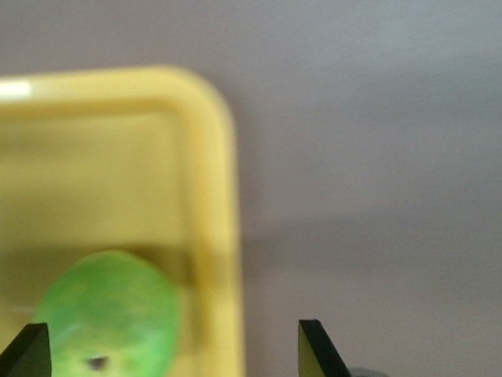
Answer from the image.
<question>lateral offset of the apple at x=110, y=313 from the gripper fingers?
a: left 0.032 m
b: right 0.032 m</question>
<answer>a</answer>
<question>What's the camera depth reading for the apple at x=110, y=313?
a: 0.123 m
b: 0.323 m
c: 0.525 m
d: 0.199 m</question>
<answer>d</answer>
